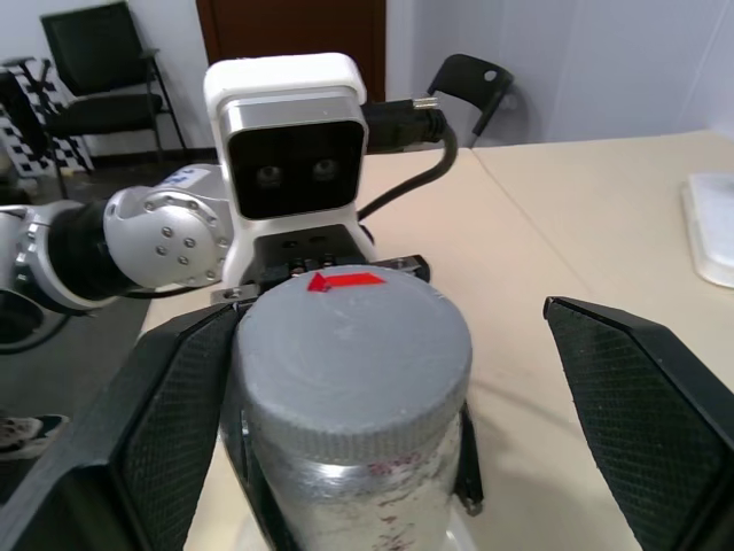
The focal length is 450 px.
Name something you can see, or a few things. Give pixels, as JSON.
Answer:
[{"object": "brown door", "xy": [291, 29]}]

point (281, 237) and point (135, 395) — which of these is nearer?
point (135, 395)

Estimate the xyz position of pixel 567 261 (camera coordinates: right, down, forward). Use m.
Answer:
(0.210, -0.008, 0.455)

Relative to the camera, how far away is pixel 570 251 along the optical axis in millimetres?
466

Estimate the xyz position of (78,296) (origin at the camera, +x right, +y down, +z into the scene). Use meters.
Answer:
(-0.154, 0.015, 0.251)

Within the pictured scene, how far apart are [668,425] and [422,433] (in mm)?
36

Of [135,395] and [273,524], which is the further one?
[273,524]

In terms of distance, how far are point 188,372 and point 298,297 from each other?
32 mm

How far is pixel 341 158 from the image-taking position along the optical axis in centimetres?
14.1

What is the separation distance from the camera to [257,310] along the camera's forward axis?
9.6cm

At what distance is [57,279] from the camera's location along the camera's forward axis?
241mm

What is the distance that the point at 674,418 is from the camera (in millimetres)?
64

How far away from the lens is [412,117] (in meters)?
0.162

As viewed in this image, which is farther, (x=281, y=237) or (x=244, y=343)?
(x=281, y=237)

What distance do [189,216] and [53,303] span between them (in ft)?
0.325

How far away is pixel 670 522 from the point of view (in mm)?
64

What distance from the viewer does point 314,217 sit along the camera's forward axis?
0.164 metres

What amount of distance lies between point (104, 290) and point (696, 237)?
533mm
